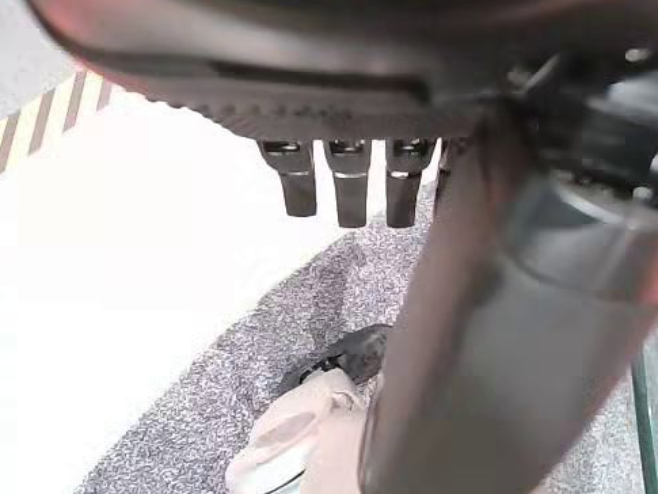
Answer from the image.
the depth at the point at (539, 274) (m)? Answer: About 0.047 m
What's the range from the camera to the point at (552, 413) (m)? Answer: About 0.057 m
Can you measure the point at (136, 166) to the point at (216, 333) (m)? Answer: About 0.280 m
